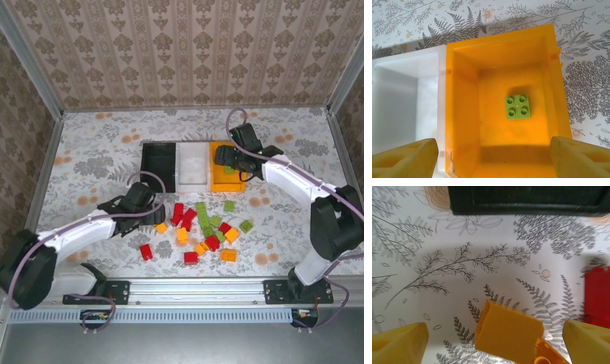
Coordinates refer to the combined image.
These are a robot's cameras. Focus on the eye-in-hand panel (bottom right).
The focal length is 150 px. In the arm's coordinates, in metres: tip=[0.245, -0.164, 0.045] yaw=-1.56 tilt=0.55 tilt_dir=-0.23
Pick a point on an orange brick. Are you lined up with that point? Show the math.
Orange brick: at (508, 334)
Where the gripper would land: (494, 328)
Error right in the picture ≈ 0.009 m
Error up in the picture ≈ -0.004 m
Picture right, in the arm's axes = (cos(yaw), sin(yaw)) = (cos(-1.56), sin(-1.56)) = (0.011, -1.000)
Picture up, in the arm's axes = (-sin(yaw), cos(yaw)) = (1.000, 0.011)
Move = error right × picture right + error up × picture up = 0.009 × (0.011, -1.000) + (-0.004) × (1.000, 0.011) = (-0.004, -0.009) m
Target = tip + move = (0.245, -0.164) + (-0.004, -0.009) = (0.241, -0.173) m
Distance to move = √((-0.004)² + (-0.009)²) = 0.010 m
Lined up (within 0.02 m)? 0.010 < 0.02, so yes
